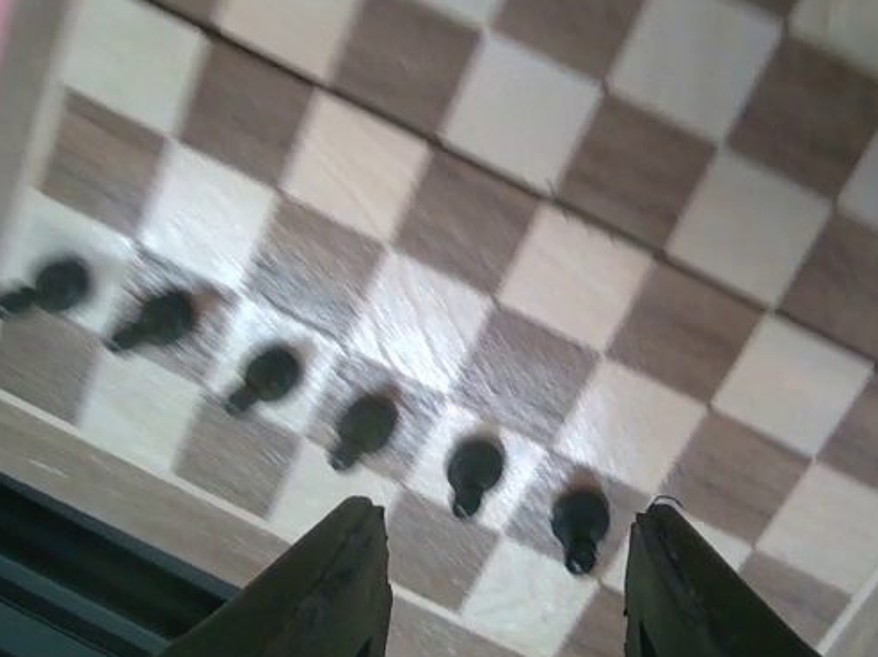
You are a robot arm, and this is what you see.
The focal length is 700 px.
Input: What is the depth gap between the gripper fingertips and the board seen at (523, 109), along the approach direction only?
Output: ~3.9 in.
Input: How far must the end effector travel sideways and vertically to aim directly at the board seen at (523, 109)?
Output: 0.1 in right; 1.5 in up.
